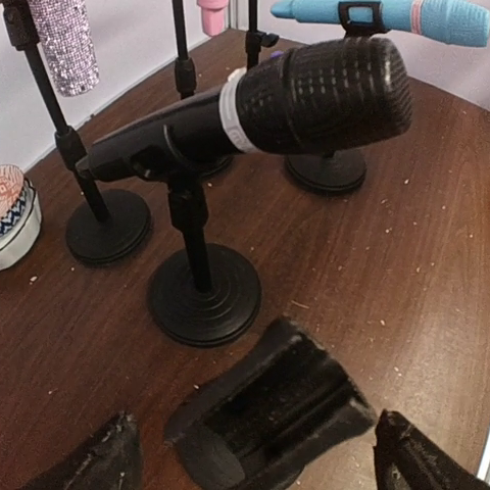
L/R of the blue microphone at (460, 22) w.r.t. gripper	right
the black microphone at (331, 96) left-right relation to gripper	right
jaw tips to the blue microphone at (460, 22) forward along the approach axis	20.6cm
